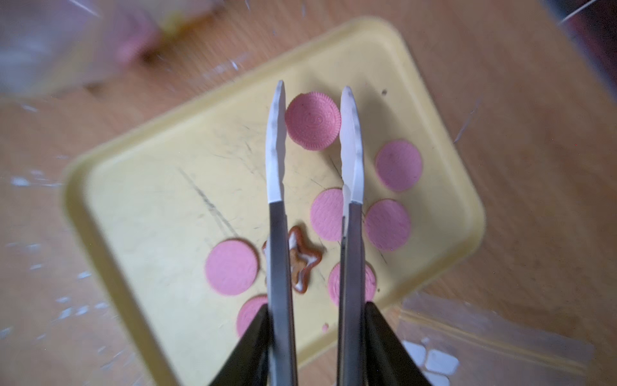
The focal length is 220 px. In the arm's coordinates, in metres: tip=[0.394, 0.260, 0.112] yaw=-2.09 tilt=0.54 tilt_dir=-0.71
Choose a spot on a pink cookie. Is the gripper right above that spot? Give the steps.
Pink cookie: pixel (311, 114)
Going straight down, the gripper lands at: (302, 266)
Gap right in the image: about 0.003 m
Gap up in the image: about 0.098 m
Image right, in the arm's axes = (cos(yaw), sin(yaw)) = (cos(-2.09), sin(-2.09)) = (-0.496, -0.868)
Image up, in the arm's axes = (-sin(yaw), cos(yaw)) = (0.868, -0.496)
Move = gap right * image right + gap up * image up = 0.003 * (-0.496, -0.868) + 0.098 * (0.868, -0.496) = (0.084, -0.051) m
New position = tip + move = (0.394, 0.260) + (0.084, -0.051) = (0.478, 0.209) m
Distance to move = sqrt(0.084^2 + (-0.051)^2) = 0.098 m
Lined up (within 0.02 m)? 0.098 >= 0.02, so no
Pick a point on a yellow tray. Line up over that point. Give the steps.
Yellow tray: pixel (148, 229)
Going straight down, the gripper lands at: (302, 266)
Gap right in the image: about -0.127 m
Gap up in the image: about 0.025 m
Image right, in the arm's axes = (cos(yaw), sin(yaw)) = (cos(-2.09), sin(-2.09)) = (-0.496, -0.868)
Image up, in the arm's axes = (-sin(yaw), cos(yaw)) = (0.868, -0.496)
Move = gap right * image right + gap up * image up = -0.127 * (-0.496, -0.868) + 0.025 * (0.868, -0.496) = (0.085, 0.098) m
New position = tip + move = (0.394, 0.260) + (0.085, 0.098) = (0.479, 0.358) m
Distance to move = sqrt(0.085^2 + 0.098^2) = 0.130 m
Lined up to begin with (within 0.02 m)? 0.130 >= 0.02, so no
